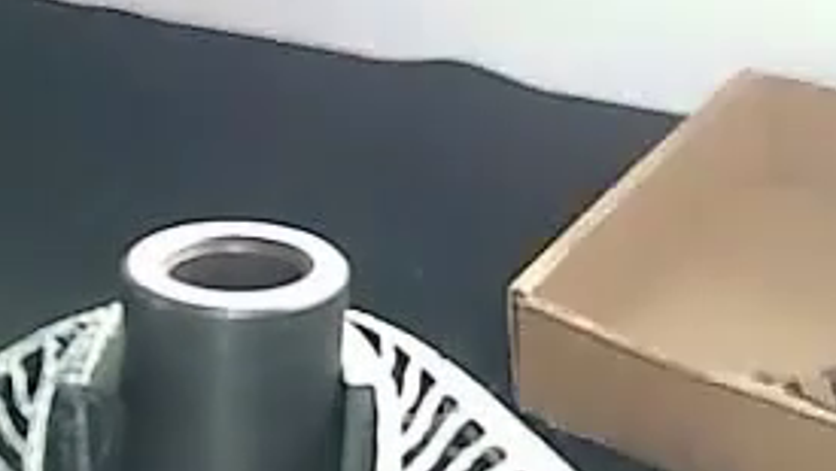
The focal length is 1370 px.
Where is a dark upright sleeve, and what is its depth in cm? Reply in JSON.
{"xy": [235, 457], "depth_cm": 11.8}
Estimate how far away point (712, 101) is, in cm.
43.8
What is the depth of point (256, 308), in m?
0.11
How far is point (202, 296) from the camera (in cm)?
11.5
